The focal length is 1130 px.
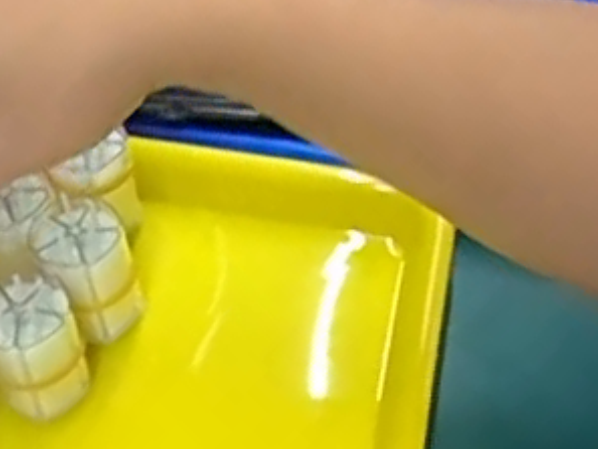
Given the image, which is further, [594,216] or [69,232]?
[69,232]

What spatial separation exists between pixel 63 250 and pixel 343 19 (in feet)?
0.552

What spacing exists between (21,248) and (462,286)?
0.202 m

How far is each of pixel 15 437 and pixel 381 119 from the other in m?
0.218

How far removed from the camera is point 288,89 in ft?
1.288

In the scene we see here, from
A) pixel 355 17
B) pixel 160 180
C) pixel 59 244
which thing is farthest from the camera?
pixel 160 180

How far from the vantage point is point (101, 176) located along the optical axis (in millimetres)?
513

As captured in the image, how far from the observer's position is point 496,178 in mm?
401

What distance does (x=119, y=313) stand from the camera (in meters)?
0.510

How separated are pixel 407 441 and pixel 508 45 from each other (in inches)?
6.98

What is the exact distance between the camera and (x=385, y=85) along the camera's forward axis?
1.293 ft

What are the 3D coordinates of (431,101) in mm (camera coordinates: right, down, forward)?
(47, -43, 398)

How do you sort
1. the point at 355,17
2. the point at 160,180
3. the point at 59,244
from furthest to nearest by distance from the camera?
1. the point at 160,180
2. the point at 59,244
3. the point at 355,17

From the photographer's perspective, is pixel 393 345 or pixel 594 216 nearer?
pixel 594 216

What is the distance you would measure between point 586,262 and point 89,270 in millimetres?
204

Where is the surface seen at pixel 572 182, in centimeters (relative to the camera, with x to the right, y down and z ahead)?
(9.5, -1.5, 39.3)

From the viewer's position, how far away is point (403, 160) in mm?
408

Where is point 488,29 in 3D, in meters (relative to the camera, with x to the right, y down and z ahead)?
(0.065, -0.067, 0.387)

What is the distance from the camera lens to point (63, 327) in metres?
0.462

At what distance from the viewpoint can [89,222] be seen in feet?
1.588

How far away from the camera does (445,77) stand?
1.289 ft

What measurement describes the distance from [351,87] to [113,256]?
14.9 centimetres

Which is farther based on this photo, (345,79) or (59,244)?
(59,244)
